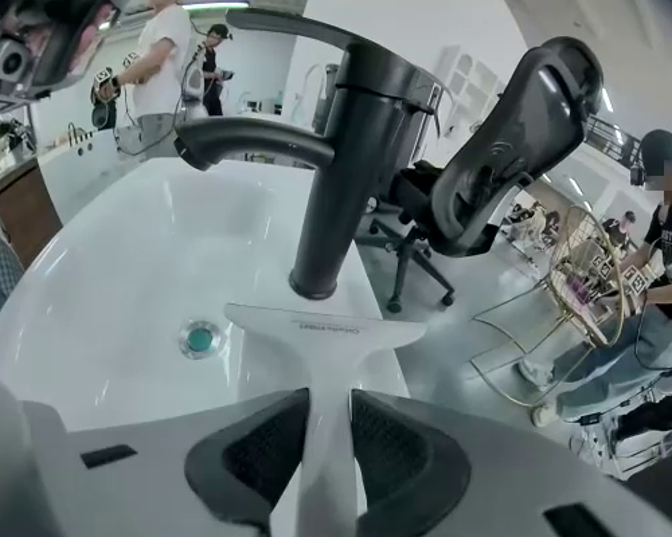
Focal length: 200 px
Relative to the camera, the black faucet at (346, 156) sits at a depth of 110 mm.
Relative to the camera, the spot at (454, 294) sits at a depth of 1103 mm.
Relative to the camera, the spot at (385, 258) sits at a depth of 1155 mm.
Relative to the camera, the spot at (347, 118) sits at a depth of 98 mm.
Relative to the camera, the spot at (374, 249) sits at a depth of 1195 mm.
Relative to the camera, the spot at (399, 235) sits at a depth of 1095 mm.
